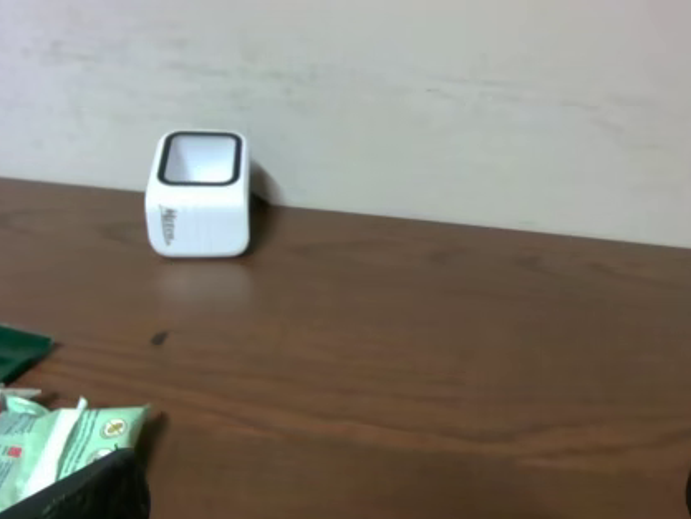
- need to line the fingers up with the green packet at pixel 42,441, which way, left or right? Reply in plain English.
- The green packet at pixel 42,441 lies to the gripper's left.
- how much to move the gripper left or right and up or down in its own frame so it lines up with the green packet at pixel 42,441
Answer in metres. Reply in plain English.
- To center the green packet at pixel 42,441 on the tool axis, the gripper moves 0.186 m to the left and 0.108 m down.
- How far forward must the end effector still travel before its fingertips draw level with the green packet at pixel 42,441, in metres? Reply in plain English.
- Along the gripper's pointing direction, the green packet at pixel 42,441 lies ahead of the fingertips by 0.141 m.
